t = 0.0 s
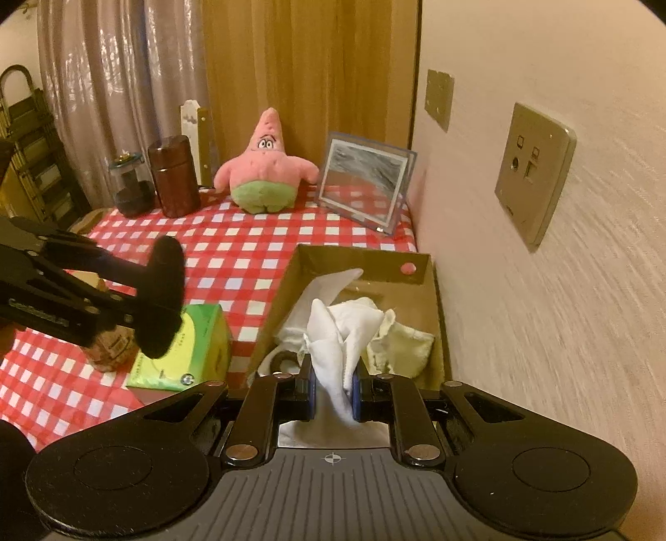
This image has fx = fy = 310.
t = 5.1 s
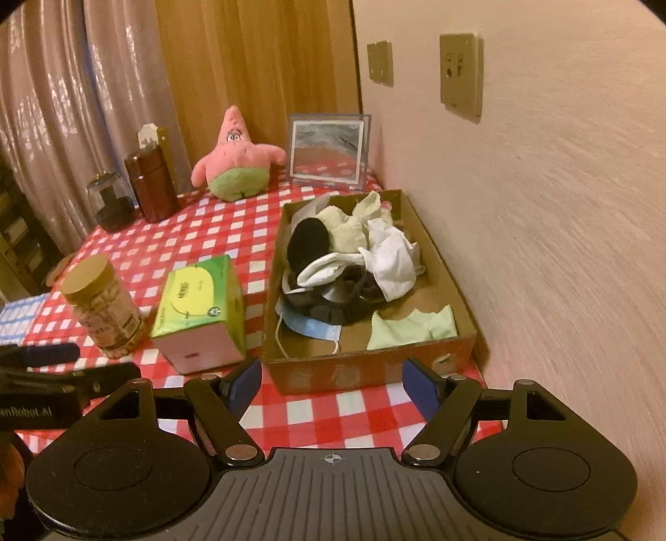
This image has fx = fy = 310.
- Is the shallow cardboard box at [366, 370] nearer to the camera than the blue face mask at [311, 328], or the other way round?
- the shallow cardboard box
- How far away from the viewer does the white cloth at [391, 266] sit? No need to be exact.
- 40 centimeters
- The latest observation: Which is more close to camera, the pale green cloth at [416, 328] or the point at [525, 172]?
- the point at [525, 172]
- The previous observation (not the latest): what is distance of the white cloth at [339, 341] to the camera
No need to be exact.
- 12 centimeters
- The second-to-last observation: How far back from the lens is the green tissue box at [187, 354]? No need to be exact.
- 31 centimeters
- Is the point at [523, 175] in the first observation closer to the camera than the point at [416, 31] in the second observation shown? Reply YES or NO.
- YES
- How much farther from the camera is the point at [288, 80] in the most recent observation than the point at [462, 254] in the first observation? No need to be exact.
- 33 centimeters
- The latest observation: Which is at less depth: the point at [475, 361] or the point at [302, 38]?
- the point at [475, 361]
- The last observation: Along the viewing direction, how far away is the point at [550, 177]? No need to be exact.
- 17 centimeters
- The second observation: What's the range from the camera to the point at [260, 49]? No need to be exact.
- 61 centimeters
